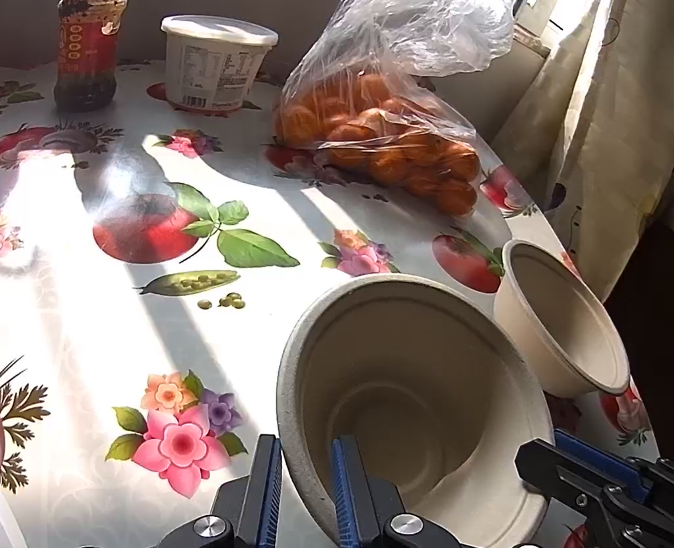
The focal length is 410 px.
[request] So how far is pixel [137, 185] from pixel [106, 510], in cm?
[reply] 21.6cm
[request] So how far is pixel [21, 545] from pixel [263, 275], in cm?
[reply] 18.8cm
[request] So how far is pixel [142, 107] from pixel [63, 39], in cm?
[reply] 11.5cm
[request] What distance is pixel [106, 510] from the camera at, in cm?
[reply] 11.7cm
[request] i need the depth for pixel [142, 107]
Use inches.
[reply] 13.9in
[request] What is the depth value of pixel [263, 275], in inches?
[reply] 9.3in
